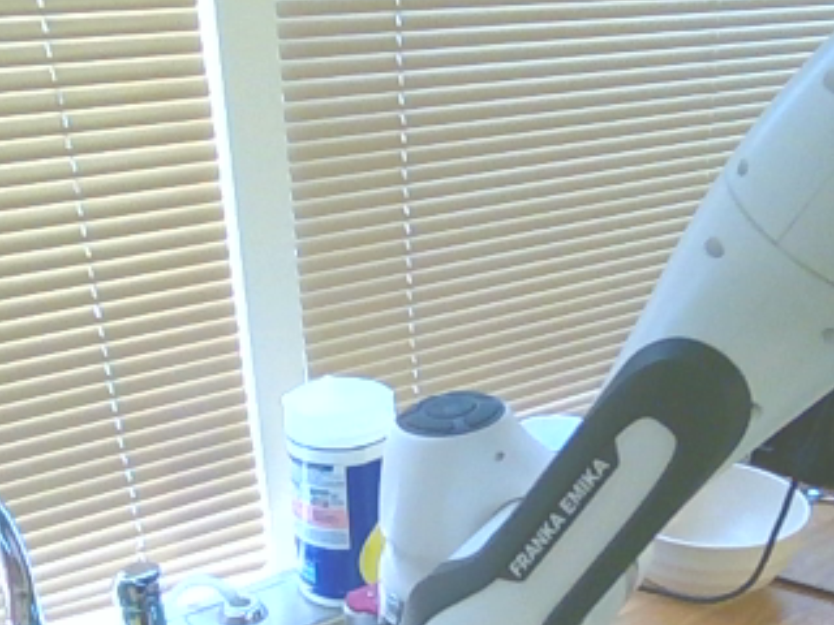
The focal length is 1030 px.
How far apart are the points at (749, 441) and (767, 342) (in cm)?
4.7
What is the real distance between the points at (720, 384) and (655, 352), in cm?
3.2
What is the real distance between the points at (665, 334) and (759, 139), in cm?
9.2
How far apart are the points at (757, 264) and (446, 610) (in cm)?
23.6
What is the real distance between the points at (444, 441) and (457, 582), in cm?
10.4
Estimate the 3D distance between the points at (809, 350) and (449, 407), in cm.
24.7
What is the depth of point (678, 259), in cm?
48.0
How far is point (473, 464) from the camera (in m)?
0.628
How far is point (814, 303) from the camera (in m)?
0.439
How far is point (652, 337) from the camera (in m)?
0.471
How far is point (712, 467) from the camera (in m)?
0.470
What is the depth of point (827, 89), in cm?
41.7
